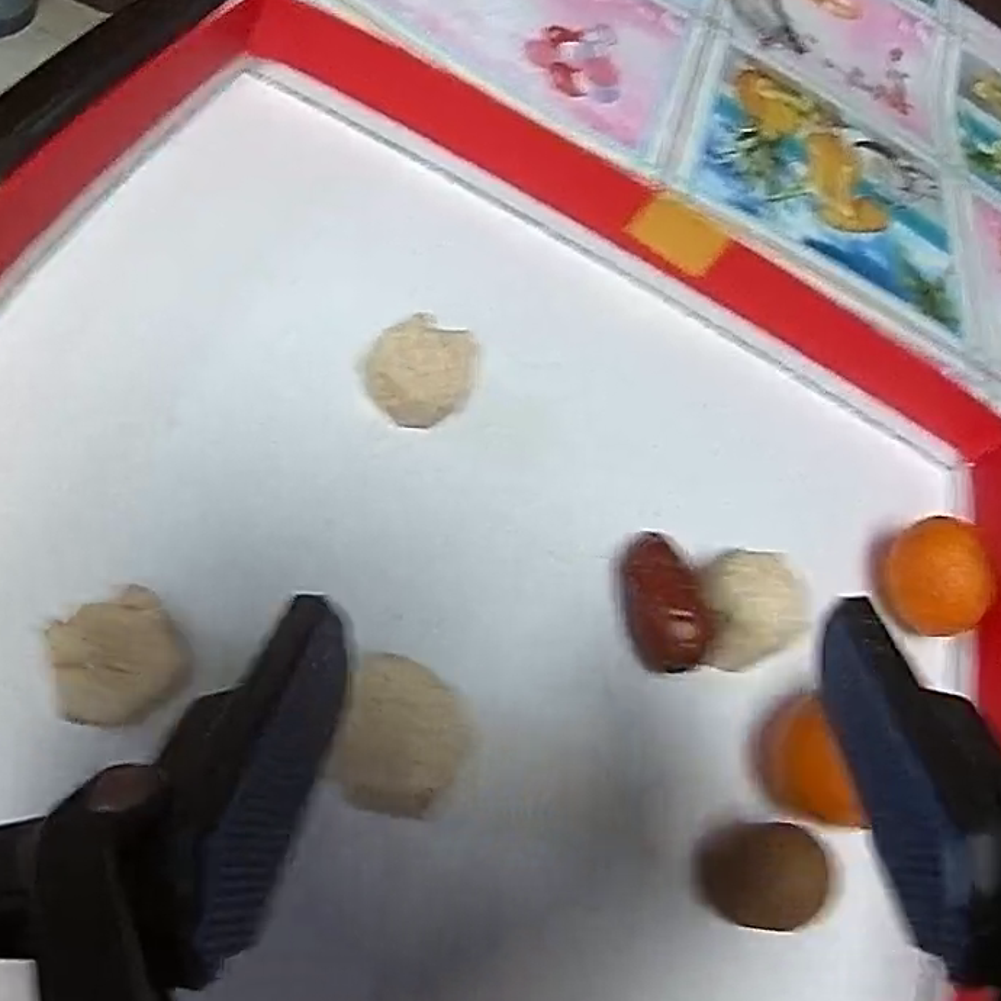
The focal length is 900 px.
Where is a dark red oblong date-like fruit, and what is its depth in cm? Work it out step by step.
Location: (663, 602)
Opposite edges: (637, 534), (688, 670)
Span in the image = sqrt((688 - 637)**2 + (670 - 534)**2) = 145 px
Real span ~ 2.9 cm
Distance from the camera = focal length * real span / span in the image = 900 * 2.9 / 145 = 18.0 cm
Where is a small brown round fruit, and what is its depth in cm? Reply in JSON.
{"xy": [769, 874], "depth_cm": 14.1}
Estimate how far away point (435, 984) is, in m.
0.12
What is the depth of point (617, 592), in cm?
18.0
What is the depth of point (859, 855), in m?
0.17
